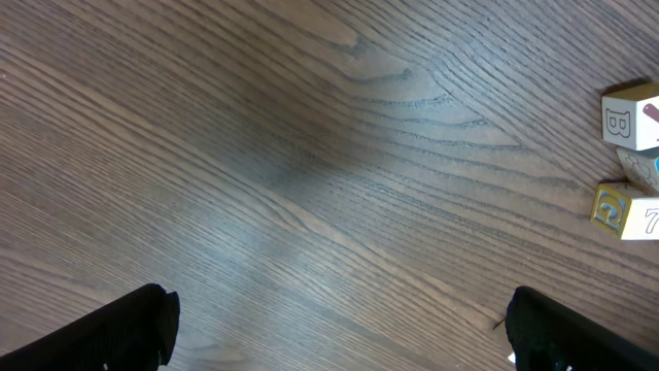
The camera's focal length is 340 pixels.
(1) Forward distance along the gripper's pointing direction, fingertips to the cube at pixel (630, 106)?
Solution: 123 millimetres.
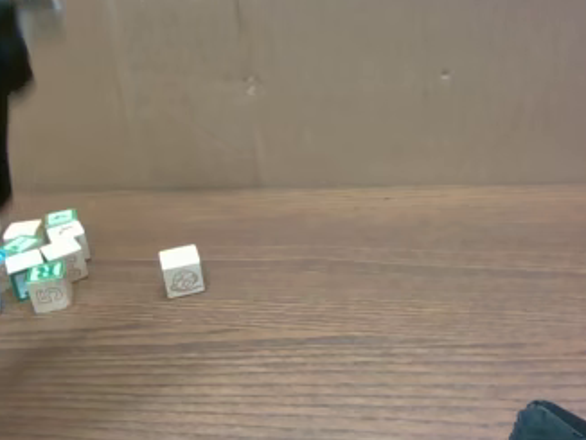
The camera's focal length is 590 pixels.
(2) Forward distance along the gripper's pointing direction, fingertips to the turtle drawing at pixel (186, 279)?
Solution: 330 millimetres.
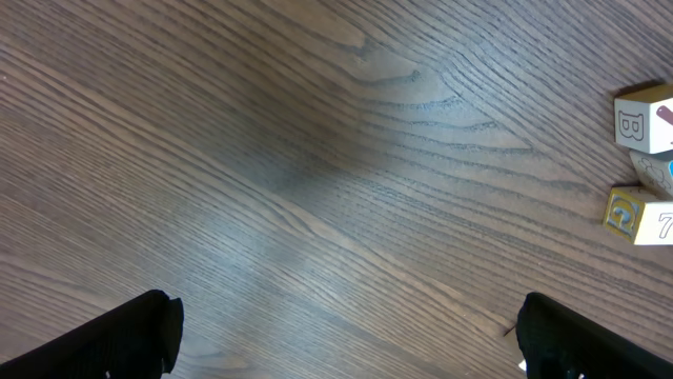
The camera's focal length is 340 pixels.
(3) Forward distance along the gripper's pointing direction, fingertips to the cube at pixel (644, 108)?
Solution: 124 millimetres.
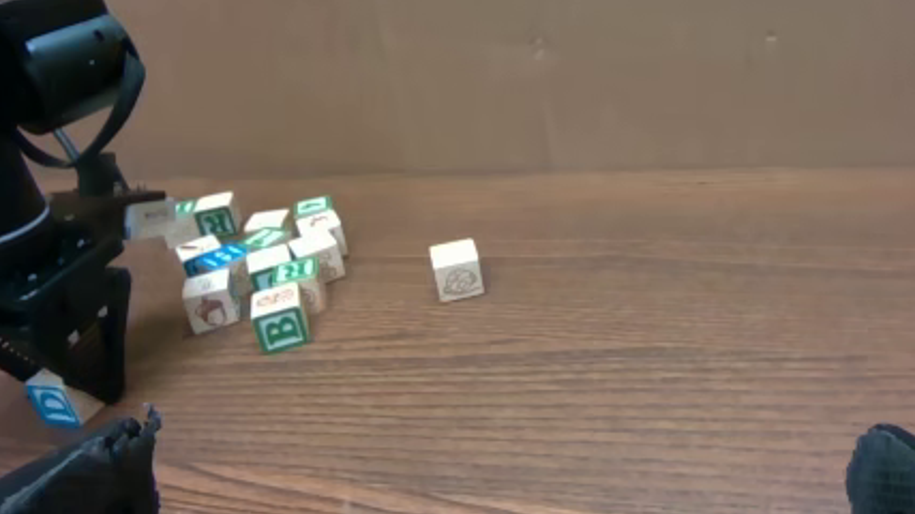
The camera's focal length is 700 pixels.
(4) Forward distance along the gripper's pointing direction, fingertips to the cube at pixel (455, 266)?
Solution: 330 millimetres.
